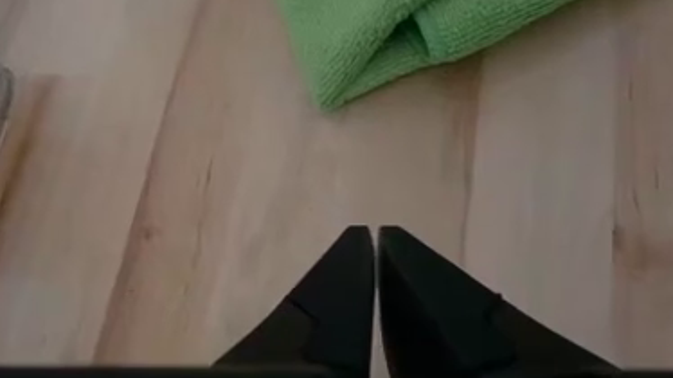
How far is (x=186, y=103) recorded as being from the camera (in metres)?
0.268

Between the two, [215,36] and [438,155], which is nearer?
[438,155]

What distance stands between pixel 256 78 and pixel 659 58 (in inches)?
6.40

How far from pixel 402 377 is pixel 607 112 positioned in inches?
6.35

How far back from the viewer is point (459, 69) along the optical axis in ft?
0.766

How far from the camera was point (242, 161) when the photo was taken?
248 mm

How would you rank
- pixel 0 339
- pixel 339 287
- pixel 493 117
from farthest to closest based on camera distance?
pixel 0 339 > pixel 493 117 > pixel 339 287

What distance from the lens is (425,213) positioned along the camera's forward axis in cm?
21.8

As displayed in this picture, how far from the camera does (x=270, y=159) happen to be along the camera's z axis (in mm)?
244

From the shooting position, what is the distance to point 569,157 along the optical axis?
0.688 ft

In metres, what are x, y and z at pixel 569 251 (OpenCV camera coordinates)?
(0.079, 0.021, 0.199)

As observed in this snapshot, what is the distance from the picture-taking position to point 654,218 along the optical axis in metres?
0.195

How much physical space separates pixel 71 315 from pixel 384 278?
0.647 ft

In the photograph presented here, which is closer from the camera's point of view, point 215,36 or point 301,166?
point 301,166

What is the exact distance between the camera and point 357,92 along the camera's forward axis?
23.9cm

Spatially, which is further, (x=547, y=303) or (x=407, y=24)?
(x=407, y=24)

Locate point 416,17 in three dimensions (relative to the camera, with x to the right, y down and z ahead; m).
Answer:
(0.031, -0.068, 0.227)

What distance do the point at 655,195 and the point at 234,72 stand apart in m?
0.178

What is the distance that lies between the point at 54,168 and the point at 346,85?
0.148 meters

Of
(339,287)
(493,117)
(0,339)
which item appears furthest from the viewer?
(0,339)

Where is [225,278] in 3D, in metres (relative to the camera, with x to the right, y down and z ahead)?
(-0.044, 0.035, 0.232)

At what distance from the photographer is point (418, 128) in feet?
0.754

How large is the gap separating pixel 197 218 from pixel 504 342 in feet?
0.644
